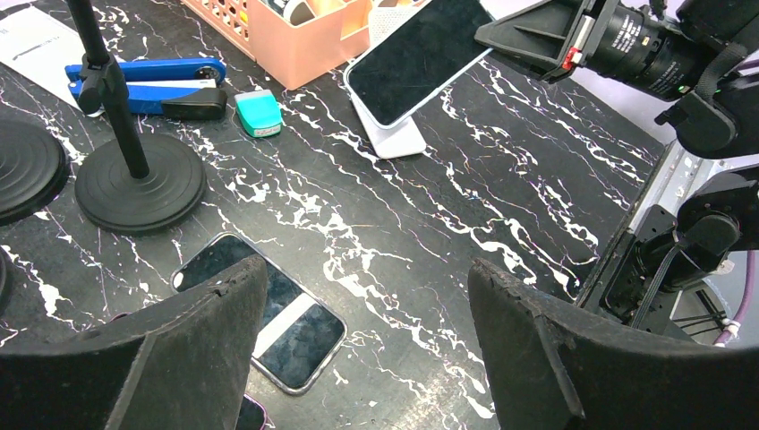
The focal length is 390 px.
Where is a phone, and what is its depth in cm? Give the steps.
Pixel: (409, 66)
Opposite edges: (399, 28), (445, 86)
Apparent size = √((445 - 399)² + (86 - 28)²) = 74 px
Real size ≈ 7.1 cm
Depth = focal length × real size / apparent size = 390 × 7.1 / 74 = 37.4 cm
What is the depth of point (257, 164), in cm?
41.7
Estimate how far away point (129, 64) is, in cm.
40.1
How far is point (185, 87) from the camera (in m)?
0.415
